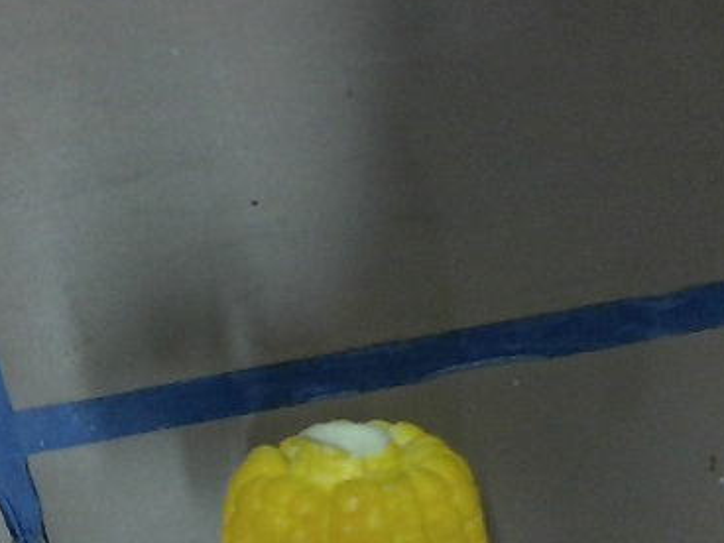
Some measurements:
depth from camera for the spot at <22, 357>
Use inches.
7
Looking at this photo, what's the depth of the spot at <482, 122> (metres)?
0.17
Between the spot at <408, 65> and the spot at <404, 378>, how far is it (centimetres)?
6
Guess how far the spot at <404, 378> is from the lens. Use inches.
7
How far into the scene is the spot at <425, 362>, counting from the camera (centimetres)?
18
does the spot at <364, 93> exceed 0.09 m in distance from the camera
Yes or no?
yes
